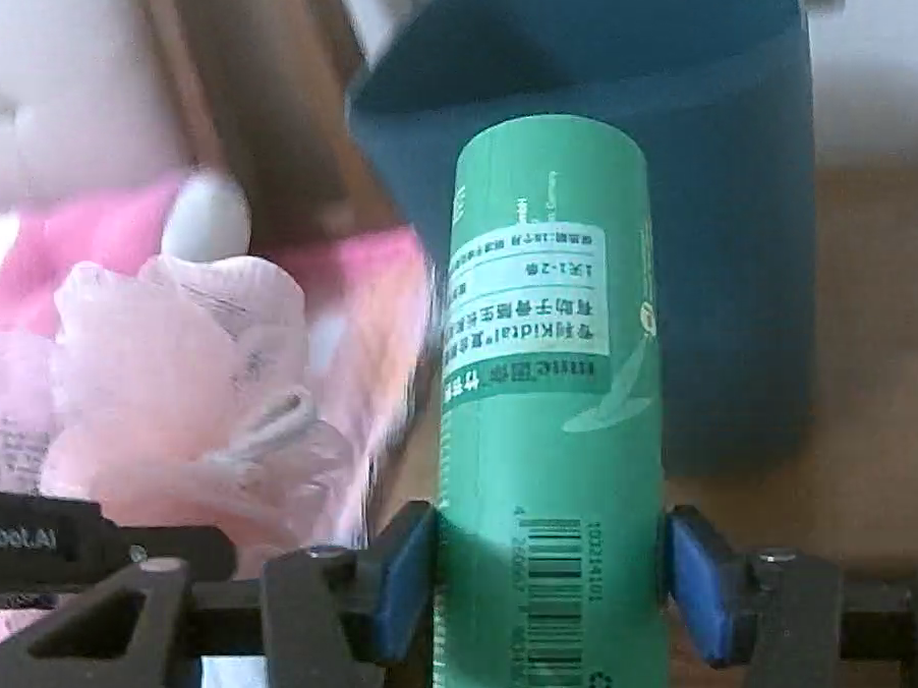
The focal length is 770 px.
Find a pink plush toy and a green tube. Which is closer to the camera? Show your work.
Pink plush toy: at (12, 282), depth: about 54.9 cm
Green tube: at (552, 424), depth: about 12.3 cm
Compare the depths: 12.3 < 54.9
Closer to the camera: green tube
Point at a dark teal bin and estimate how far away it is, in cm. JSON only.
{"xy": [733, 227], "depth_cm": 35.1}
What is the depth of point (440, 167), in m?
0.331
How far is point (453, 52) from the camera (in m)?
0.452
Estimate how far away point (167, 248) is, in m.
0.569
